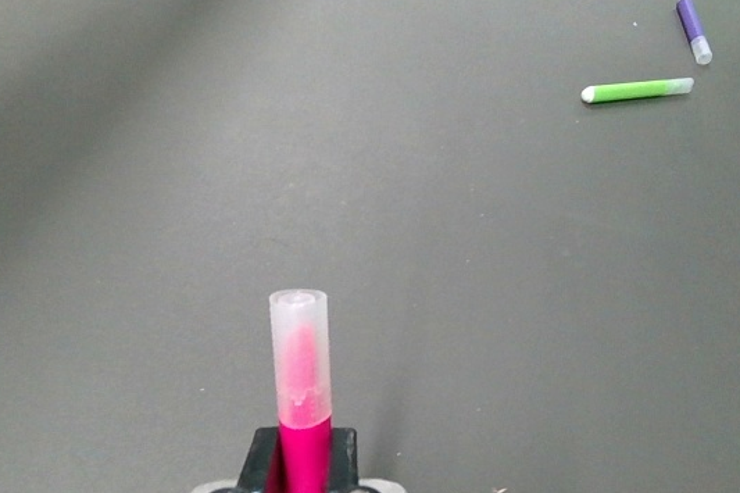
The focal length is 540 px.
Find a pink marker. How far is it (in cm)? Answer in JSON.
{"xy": [299, 311], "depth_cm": 14.1}
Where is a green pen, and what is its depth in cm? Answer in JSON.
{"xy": [653, 88], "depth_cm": 55.1}
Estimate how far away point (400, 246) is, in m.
0.41
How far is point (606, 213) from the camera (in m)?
0.46
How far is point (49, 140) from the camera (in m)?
0.43
